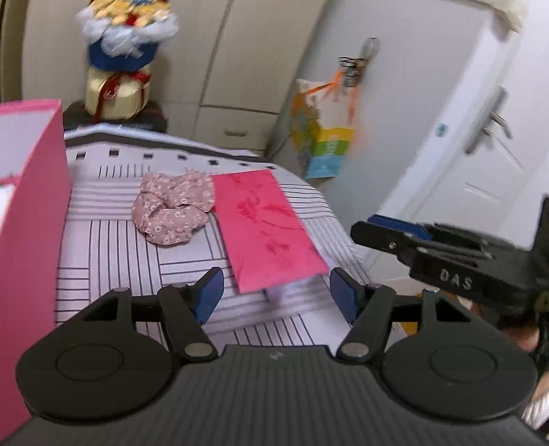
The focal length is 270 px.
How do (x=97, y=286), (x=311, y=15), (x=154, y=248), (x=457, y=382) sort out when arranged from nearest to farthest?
(x=457, y=382) → (x=97, y=286) → (x=154, y=248) → (x=311, y=15)

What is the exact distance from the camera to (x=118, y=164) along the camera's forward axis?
12.47 inches

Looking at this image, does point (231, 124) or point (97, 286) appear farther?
point (231, 124)

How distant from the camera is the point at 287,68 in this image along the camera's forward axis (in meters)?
0.926

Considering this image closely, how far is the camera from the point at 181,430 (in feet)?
0.112

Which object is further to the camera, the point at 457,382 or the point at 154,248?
the point at 154,248

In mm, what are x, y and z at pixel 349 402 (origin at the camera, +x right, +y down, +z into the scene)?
(15, 36, 42)

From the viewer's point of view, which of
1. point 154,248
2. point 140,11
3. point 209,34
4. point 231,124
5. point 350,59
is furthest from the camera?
point 231,124

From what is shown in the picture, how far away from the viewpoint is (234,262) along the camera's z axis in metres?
0.251

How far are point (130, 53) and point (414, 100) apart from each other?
0.694 metres

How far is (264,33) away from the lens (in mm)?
781

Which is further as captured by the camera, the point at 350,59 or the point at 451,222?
the point at 451,222

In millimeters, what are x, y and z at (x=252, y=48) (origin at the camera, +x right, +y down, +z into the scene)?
(-79, -629, 813)

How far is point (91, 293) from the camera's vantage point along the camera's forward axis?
0.191m

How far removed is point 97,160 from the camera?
1.012 ft

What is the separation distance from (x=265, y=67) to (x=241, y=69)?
96mm

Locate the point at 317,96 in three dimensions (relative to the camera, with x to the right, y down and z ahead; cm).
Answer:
(11.8, -34.4, 66.3)

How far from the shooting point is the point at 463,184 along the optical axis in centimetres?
67.3

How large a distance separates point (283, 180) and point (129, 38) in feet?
1.574

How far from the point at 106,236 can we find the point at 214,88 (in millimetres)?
826

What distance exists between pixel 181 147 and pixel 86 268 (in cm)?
27.3

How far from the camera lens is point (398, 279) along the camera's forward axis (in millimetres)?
1038

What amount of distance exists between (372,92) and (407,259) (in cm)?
65.0
